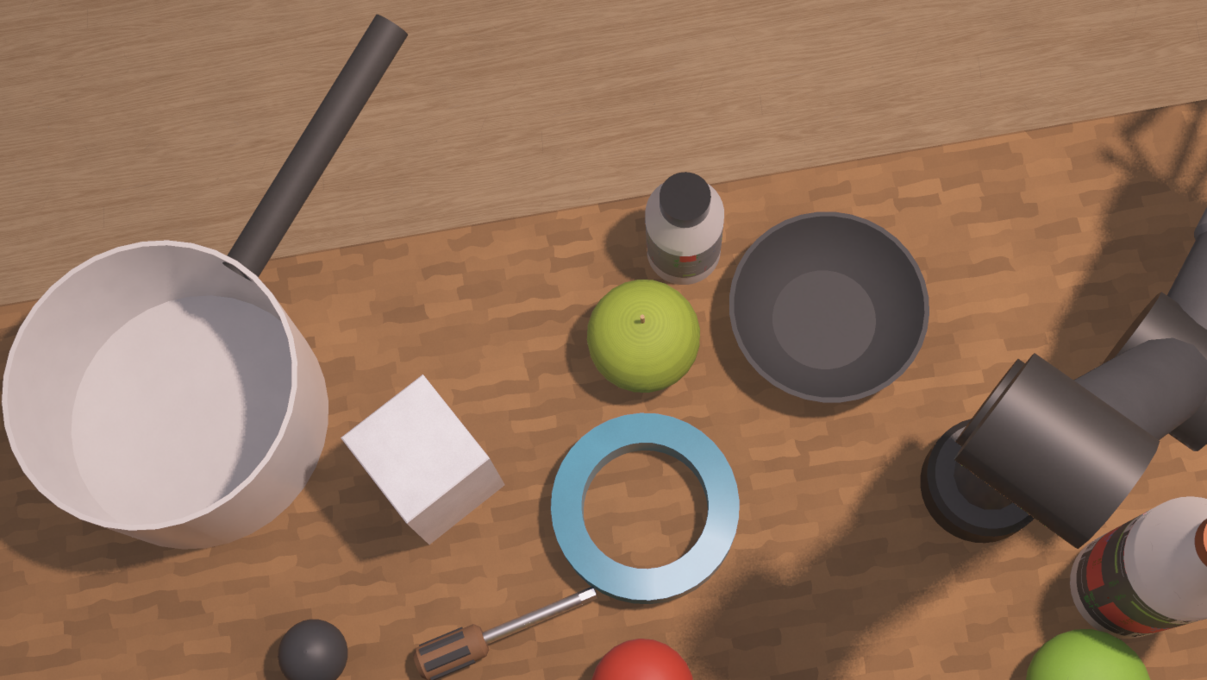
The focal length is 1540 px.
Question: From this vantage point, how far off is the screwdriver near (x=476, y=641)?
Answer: 90.3 cm

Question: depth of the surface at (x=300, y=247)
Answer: 173.6 cm

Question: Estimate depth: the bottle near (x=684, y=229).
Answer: 90.2 cm

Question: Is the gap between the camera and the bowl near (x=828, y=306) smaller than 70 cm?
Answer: no

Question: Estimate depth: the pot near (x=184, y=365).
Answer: 97.3 cm

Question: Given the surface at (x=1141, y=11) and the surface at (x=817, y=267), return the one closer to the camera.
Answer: the surface at (x=817, y=267)

